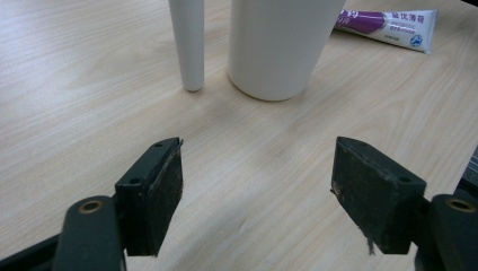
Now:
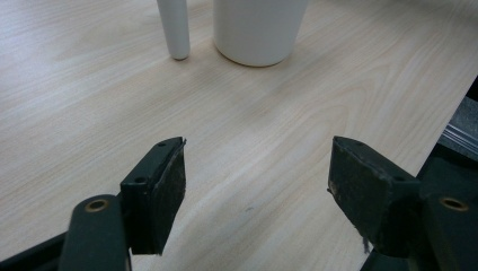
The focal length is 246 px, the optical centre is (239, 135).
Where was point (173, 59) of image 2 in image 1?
[185, 90]
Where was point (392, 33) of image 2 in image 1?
[406, 66]
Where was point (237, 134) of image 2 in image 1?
[252, 177]
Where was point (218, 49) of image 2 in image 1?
[231, 80]
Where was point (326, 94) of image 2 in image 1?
[341, 132]
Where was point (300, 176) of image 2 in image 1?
[317, 225]
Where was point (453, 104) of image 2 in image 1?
[471, 146]
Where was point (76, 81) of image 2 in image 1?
[87, 113]
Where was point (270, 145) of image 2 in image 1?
[285, 189]
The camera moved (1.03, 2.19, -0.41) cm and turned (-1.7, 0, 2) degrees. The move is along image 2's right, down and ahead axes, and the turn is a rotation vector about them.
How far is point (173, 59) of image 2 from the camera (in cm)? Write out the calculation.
In image 1: (185, 90)
Lens distortion: small
Corrected for the turn = (185, 90) rotated by (1.7, 0, -2) degrees = (183, 84)
Parallax in y = 84 - 59 = 25 px
Pixels from centre = 84 - 135 = -51 px
Depth = (focal length * move down - pixels from centre * move ahead) / parallax = (246 * 2.19 - (-51) * (-0.41)) / 25 = (538.74 - 20.91) / 25 = 517.83 / 25 = 20.7 cm
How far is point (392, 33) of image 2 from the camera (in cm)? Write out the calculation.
In image 1: (406, 66)
Lens distortion: small
Corrected for the turn = (406, 66) rotated by (1.7, 0, -2) degrees = (405, 52)
Parallax in y = 52 - 33 = 19 px
Pixels from centre = 52 - 135 = -83 px
Depth = (focal length * move down - pixels from centre * move ahead) / parallax = (246 * 2.19 - (-83) * (-0.41)) / 19 = (538.74 - 34.03) / 19 = 504.71 / 19 = 26.6 cm
